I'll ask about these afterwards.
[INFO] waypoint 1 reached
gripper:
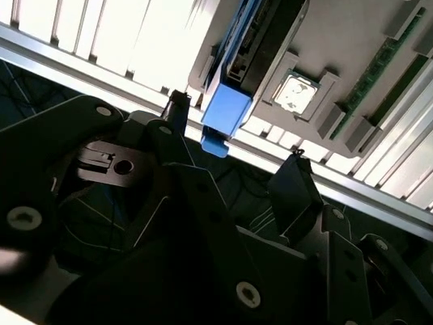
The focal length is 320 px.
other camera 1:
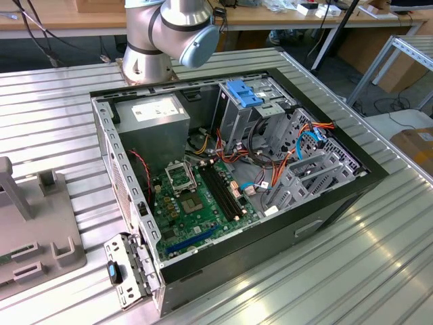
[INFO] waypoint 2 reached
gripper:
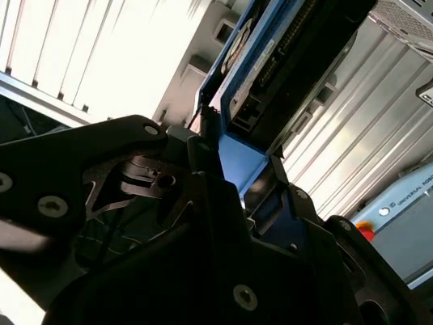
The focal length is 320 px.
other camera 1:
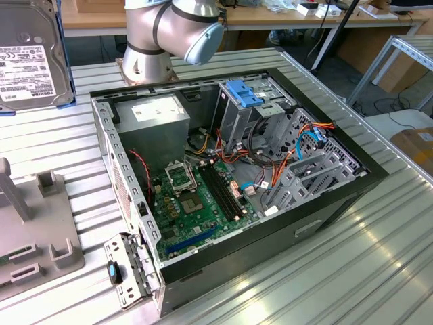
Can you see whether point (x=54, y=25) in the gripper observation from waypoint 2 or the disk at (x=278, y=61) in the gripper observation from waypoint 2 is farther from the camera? Farther: point (x=54, y=25) in the gripper observation from waypoint 2
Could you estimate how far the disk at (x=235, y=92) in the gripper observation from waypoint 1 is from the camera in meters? The disk at (x=235, y=92) in the gripper observation from waypoint 1 sits about 0.175 m away.
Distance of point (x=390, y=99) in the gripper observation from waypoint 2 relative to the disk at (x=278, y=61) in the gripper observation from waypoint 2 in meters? About 0.430 m.
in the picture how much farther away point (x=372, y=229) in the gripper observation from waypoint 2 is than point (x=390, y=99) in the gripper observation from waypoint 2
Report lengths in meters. Around 0.078 m deeper.
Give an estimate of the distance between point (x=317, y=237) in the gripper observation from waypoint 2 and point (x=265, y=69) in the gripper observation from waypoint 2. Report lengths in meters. approx 0.065 m
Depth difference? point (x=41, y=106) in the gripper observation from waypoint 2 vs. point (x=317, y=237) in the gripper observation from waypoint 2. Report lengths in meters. Looks like 0.394 m.
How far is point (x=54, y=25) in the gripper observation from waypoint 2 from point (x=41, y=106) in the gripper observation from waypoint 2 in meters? Somewhere around 0.128 m.
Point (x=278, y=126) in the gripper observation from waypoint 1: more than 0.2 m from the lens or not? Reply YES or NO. YES.
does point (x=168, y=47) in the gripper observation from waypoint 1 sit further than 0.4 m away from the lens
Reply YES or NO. NO.
